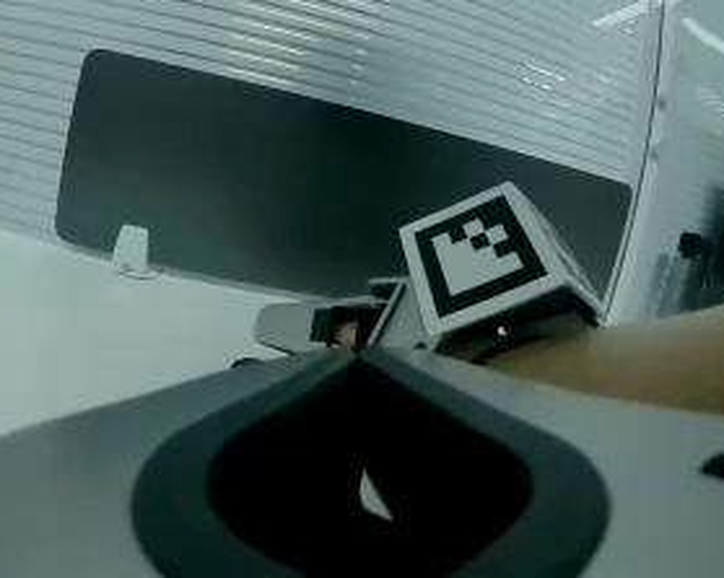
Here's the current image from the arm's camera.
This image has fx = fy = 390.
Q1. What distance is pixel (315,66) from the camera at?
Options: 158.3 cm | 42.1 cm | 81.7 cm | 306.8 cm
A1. 42.1 cm

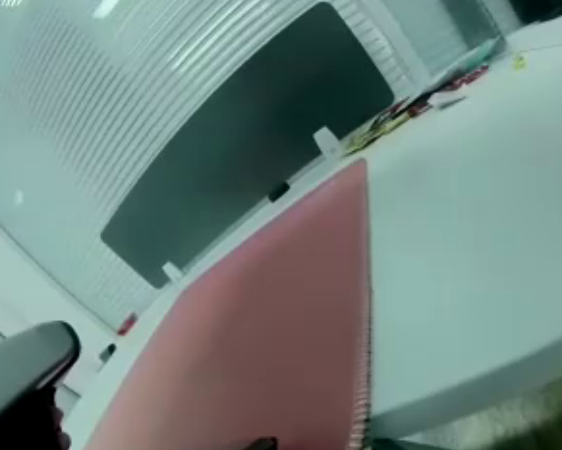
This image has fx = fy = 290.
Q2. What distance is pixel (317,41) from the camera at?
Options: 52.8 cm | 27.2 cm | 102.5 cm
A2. 52.8 cm

